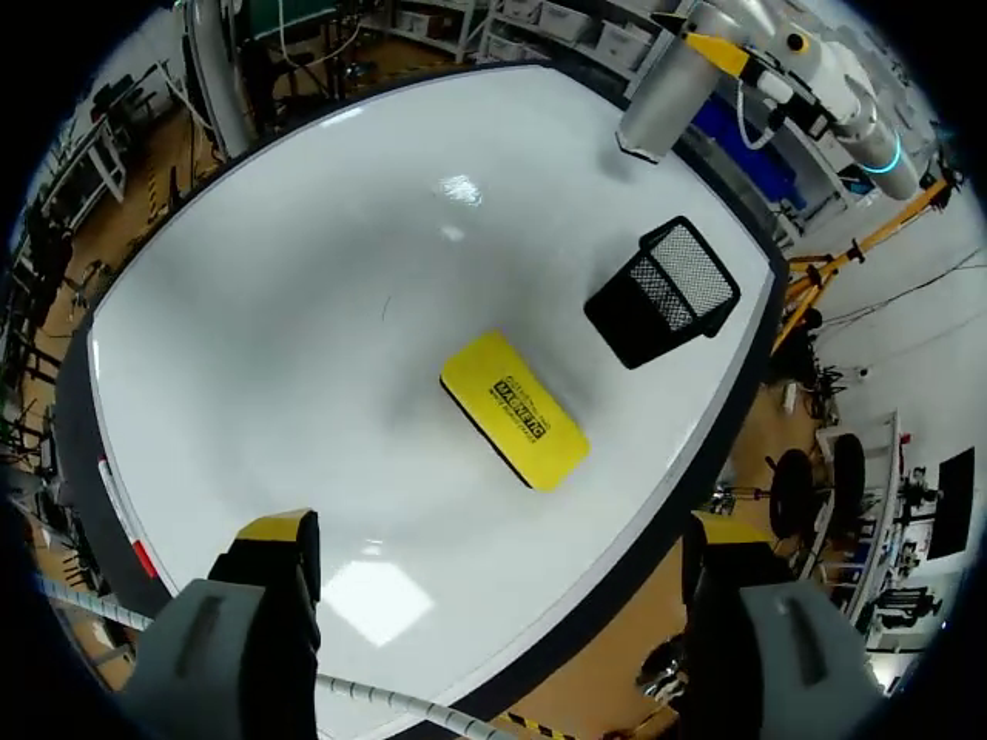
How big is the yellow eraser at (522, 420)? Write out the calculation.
Actual size: about 10.9 cm
Endpoints: (463, 349), (566, 474)
Size in the image = sqrt((566 - 463)^2 + (474 - 349)^2) = 162 px
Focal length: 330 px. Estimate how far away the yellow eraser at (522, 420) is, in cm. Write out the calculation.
Depth = focal length * actual size / size in the image = 330 * 10.9 / 162 = 22.2 cm
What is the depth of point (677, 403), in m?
0.273
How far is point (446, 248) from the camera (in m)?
0.260
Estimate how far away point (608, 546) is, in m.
0.227
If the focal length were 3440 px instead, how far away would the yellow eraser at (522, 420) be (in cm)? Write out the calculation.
Depth = focal length * actual size / size in the image = 3440 * 10.9 / 162 = 231.5 cm
